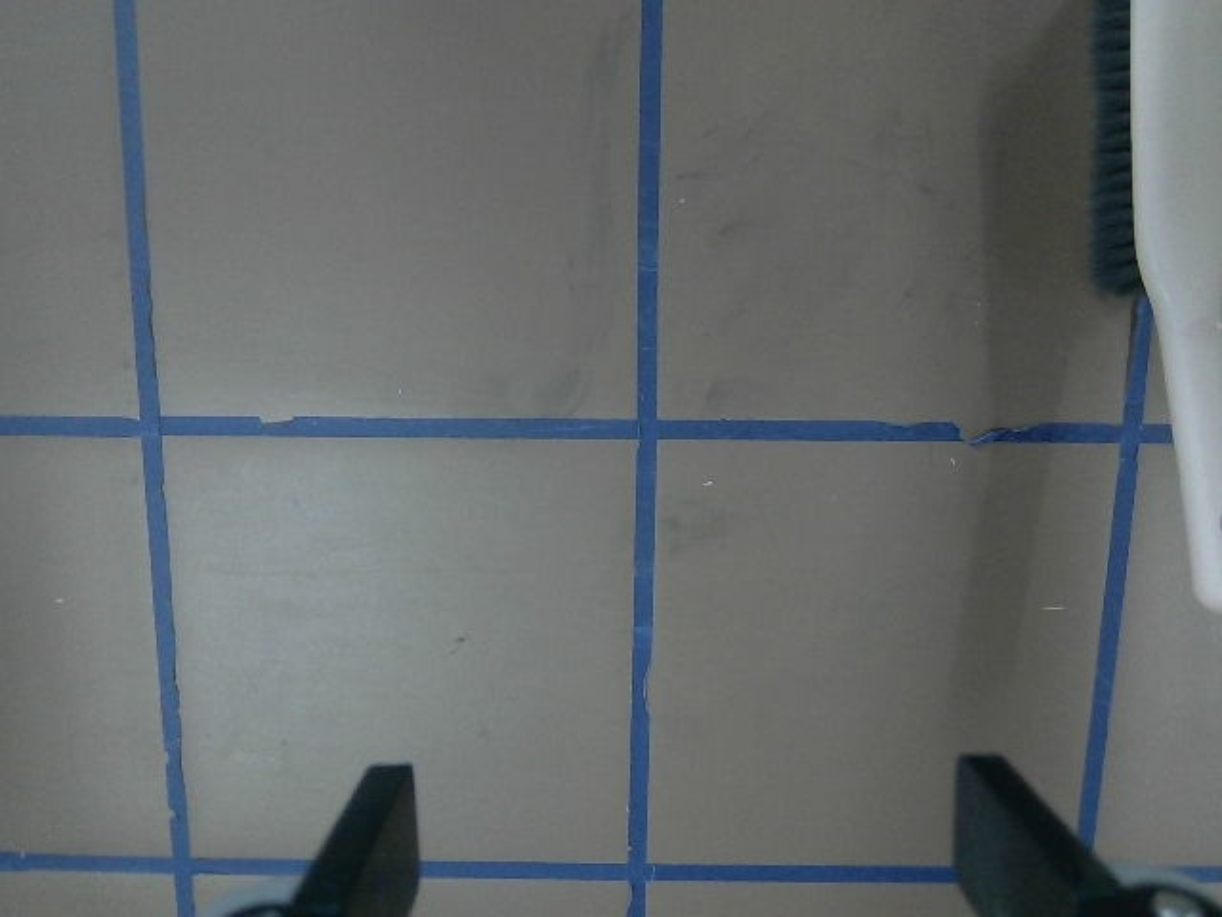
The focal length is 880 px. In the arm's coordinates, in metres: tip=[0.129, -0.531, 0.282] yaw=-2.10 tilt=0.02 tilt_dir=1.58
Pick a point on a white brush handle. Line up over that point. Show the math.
White brush handle: at (1177, 33)
Going straight down, the gripper lands at: (649, 517)
Error right in the image ≈ 0.217 m
Error up in the image ≈ 0.206 m
Image right, in the arm's axes = (cos(yaw), sin(yaw)) = (cos(-2.10), sin(-2.10)) = (-0.505, -0.863)
Image up, in the arm's axes = (-sin(yaw), cos(yaw)) = (0.863, -0.505)
Move = error right * image right + error up * image up = 0.217 * (-0.505, -0.863) + 0.206 * (0.863, -0.505) = (0.068, -0.291) m
New position = tip + move = (0.129, -0.531) + (0.068, -0.291) = (0.197, -0.822) m
Length of the move = sqrt(0.068^2 + (-0.291)^2) = 0.299 m
Lined up before the move (within 0.02 m)? 0.299 >= 0.02, so no
